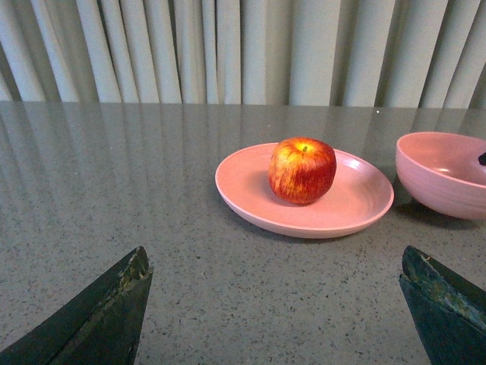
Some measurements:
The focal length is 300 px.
<question>Looking at the apple seen at (301, 169), how wide is it? In m, please.</question>
<answer>0.068</answer>
<question>Say how far the plate seen at (349, 214) is from the apple seen at (301, 169). In m, please.</question>
<answer>0.076</answer>
<question>Along the viewing direction, how far away is the plate seen at (349, 214)? In m, please.</question>
<answer>0.319</answer>
